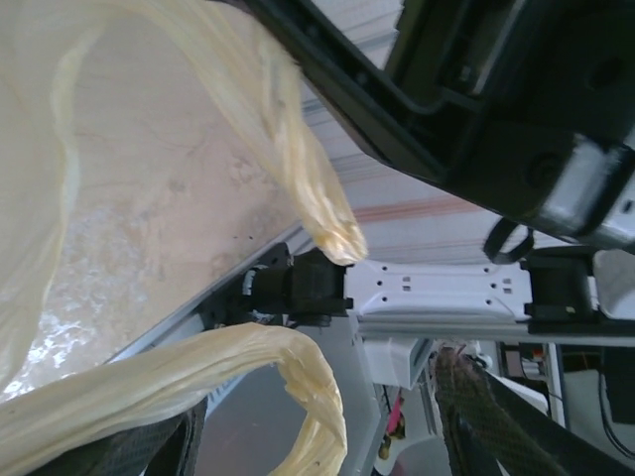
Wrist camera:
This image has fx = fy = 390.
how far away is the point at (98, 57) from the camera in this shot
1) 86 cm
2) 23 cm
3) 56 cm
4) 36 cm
4) 36 cm
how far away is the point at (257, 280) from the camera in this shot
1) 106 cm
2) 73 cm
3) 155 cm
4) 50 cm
4) 50 cm
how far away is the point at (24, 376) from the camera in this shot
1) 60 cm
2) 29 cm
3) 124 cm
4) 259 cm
2) 29 cm
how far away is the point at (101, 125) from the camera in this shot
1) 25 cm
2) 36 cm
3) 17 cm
2) 36 cm
